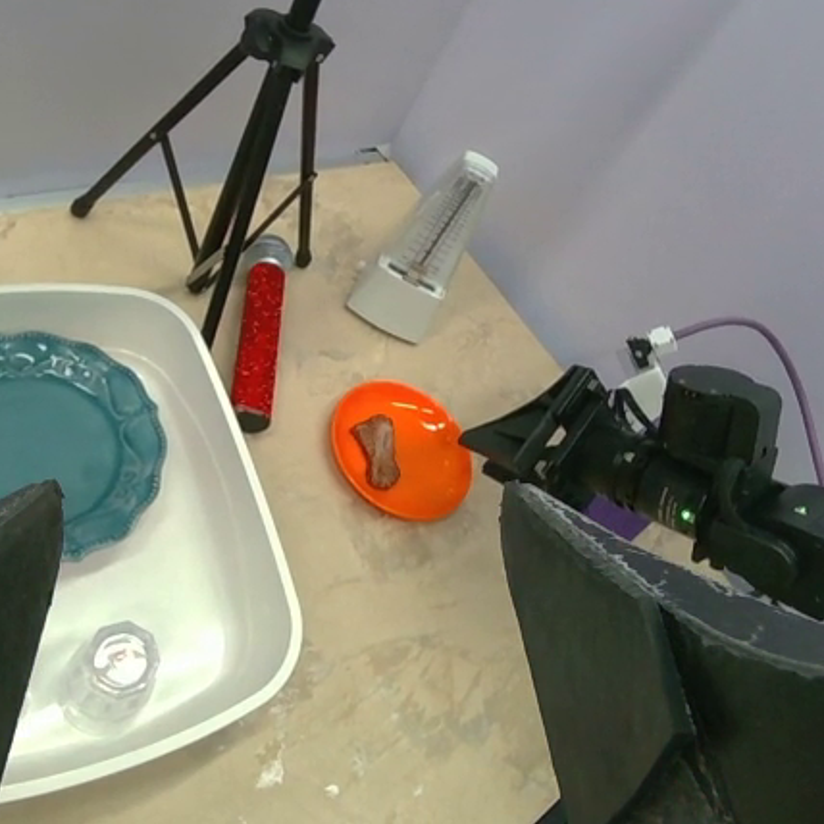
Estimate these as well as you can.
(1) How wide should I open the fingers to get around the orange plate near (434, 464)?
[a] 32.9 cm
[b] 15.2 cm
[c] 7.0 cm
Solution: b
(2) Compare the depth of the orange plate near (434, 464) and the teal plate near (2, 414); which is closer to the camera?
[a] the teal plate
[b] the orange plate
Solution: a
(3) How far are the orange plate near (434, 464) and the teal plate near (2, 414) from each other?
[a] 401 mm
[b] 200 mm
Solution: a
